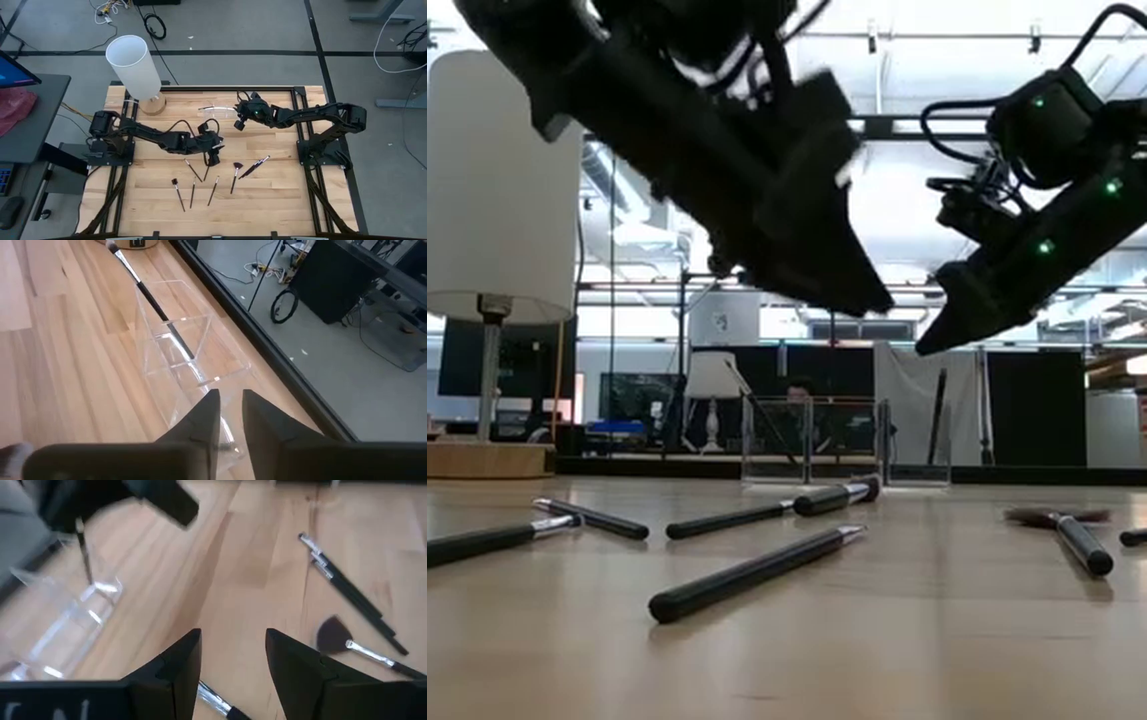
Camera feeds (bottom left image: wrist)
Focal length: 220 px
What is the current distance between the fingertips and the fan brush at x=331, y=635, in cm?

15.6 cm.

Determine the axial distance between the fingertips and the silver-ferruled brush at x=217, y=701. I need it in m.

It's 0.056 m.

